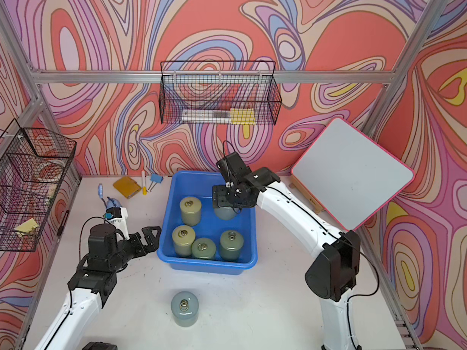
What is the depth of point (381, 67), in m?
0.911
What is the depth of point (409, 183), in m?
0.855
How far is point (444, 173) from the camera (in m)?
0.745
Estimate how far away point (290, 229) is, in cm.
59.1
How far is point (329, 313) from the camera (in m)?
0.598
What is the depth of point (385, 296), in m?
0.909
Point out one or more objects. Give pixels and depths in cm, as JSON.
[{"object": "blue binder clip", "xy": [155, 178], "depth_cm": 120.9}, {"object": "white board pink frame", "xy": [354, 181], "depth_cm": 97.5}, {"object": "green tea canister", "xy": [231, 241], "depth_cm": 91.4}, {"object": "yellow square pad", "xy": [126, 186], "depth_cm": 118.0}, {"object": "yellow sponge in basket", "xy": [30, 224], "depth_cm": 72.8}, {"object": "yellow-green tea canister", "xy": [183, 236], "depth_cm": 91.8}]
